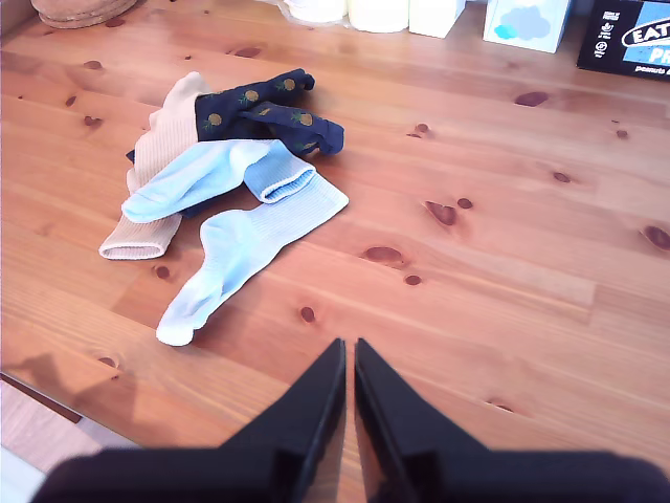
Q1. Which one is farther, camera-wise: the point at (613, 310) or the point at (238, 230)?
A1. Of the point at (613, 310) and the point at (238, 230), the camera is farther from the point at (238, 230).

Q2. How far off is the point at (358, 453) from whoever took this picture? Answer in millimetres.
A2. The point at (358, 453) is at a depth of 349 millimeters.

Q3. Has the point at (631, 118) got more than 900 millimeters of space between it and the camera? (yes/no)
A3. No.

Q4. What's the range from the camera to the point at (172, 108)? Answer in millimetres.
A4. The point at (172, 108) appears at a camera distance of 532 millimeters.

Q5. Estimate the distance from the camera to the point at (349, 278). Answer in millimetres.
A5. The estimated depth of the point at (349, 278) from the camera is 444 millimeters.

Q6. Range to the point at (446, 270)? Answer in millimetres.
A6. The point at (446, 270) is at a depth of 438 millimeters.

